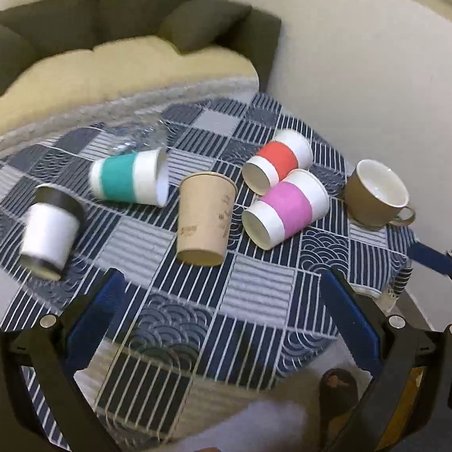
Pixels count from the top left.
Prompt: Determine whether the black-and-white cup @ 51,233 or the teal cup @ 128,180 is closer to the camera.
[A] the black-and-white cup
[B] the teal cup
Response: A

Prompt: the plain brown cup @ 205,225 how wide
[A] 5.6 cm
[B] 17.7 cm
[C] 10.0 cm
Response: A

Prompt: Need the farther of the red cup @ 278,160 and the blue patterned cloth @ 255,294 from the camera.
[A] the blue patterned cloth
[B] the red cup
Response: B

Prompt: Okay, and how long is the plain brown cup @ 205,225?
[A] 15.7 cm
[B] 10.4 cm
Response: B

